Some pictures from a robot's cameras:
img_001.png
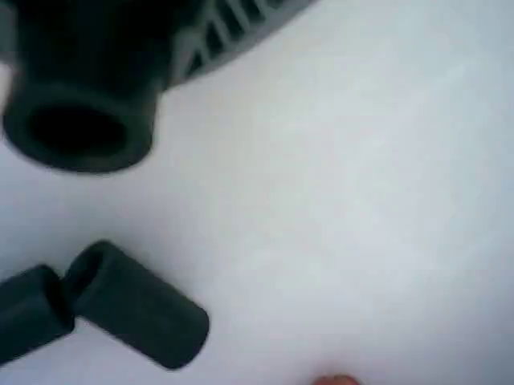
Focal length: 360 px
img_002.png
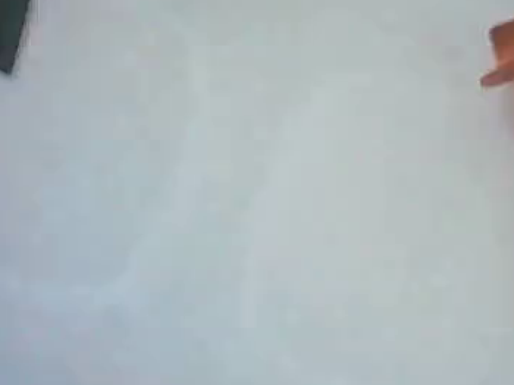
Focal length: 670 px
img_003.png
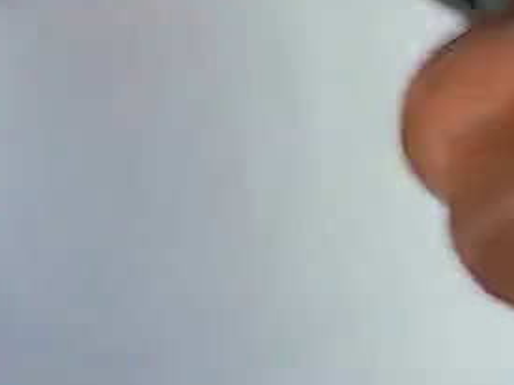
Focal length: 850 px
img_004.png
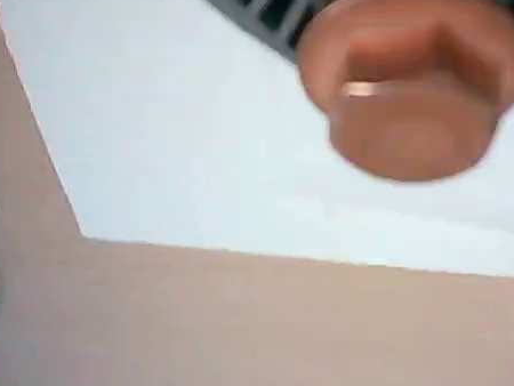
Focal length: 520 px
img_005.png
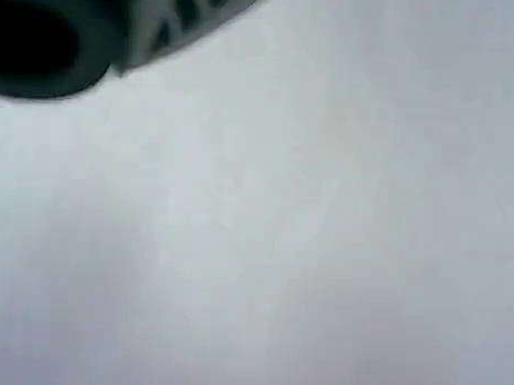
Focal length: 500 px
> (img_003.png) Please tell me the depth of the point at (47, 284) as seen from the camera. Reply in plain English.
I'd estimate 26.7 cm.
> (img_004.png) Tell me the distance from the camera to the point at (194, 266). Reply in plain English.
I'd estimate 30.7 cm.
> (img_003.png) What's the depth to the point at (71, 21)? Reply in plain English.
About 25.1 cm from the camera.
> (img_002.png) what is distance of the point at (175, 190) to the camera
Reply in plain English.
It's 24.2 cm away.
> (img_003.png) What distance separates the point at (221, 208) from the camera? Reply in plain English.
Close to 26.0 cm.
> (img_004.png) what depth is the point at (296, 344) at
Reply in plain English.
That's 31.0 cm.
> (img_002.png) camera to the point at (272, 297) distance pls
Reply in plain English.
Estimated at 24.5 cm.
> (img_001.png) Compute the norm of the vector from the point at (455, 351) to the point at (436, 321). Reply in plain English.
They're about 1.3 cm apart.
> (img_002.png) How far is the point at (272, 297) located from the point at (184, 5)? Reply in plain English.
10.8 cm or so.
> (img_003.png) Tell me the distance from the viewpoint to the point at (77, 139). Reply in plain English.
It's 25.8 cm away.
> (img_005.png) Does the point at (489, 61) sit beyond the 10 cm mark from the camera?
Yes.
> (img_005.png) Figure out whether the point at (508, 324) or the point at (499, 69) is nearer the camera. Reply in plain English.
That's the point at (499, 69).
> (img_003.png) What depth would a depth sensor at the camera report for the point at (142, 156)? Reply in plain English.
Roughly 25.8 cm.
